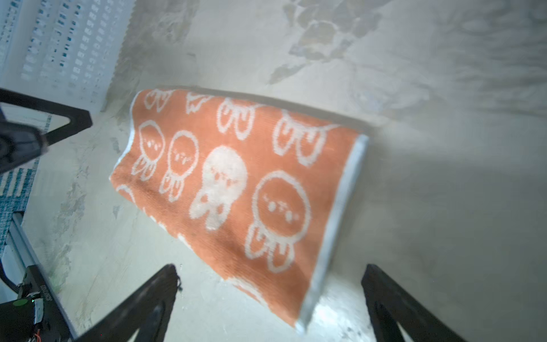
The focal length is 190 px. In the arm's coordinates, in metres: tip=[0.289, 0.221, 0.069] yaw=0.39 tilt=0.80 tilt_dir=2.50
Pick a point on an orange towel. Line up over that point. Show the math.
Orange towel: at (240, 173)
Going straight down, the gripper lands at: (296, 260)
Error right in the image ~ -0.046 m
Error up in the image ~ 0.058 m
Image right, in the arm's axes = (cos(yaw), sin(yaw)) = (cos(0.39), sin(0.39)) = (0.925, 0.380)
Image up, in the arm's axes = (-sin(yaw), cos(yaw)) = (-0.380, 0.925)
Move = error right * image right + error up * image up = -0.046 * (0.925, 0.380) + 0.058 * (-0.380, 0.925) = (-0.065, 0.036) m
Goal = tip + move = (0.289, 0.221) + (-0.065, 0.036) = (0.224, 0.257) m
Distance to move = sqrt((-0.065)**2 + 0.036**2) = 0.074 m
Lined up before moving (within 0.02 m)? 0.074 >= 0.02, so no
